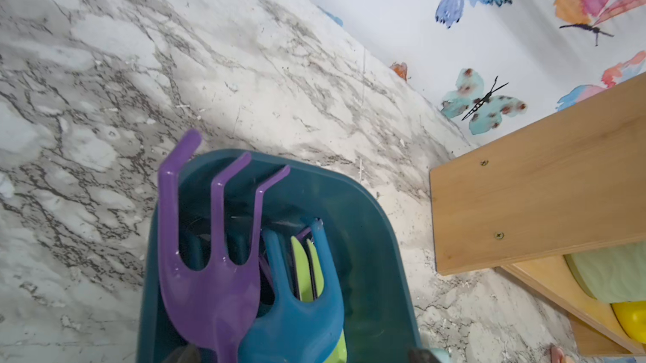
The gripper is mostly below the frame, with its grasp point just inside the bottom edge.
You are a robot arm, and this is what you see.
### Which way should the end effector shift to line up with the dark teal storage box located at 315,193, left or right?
right

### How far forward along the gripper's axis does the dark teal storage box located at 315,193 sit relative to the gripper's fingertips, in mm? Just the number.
123

